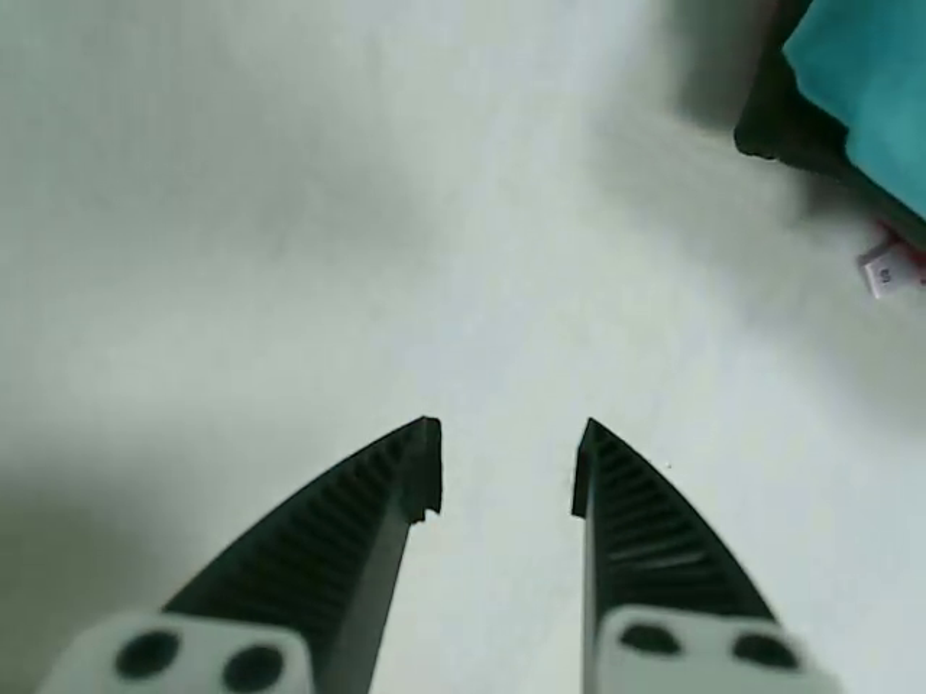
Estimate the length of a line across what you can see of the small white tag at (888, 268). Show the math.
True size ~ 1.5 cm
Edges: (879, 247), (898, 288)
Apparent size = sqrt((898 - 879)**2 + (288 - 247)**2) = 45 px
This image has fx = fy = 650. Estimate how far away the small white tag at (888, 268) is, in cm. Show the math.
Distance from the camera = focal length * true size / apparent size = 650 * 1.5 / 45 = 21.7 cm
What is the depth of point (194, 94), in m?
0.170
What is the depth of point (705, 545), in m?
0.095
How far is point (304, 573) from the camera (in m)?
0.090
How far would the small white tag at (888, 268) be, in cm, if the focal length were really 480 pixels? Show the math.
Distance from the camera = focal length * true size / apparent size = 480 * 1.5 / 45 = 16.0 cm
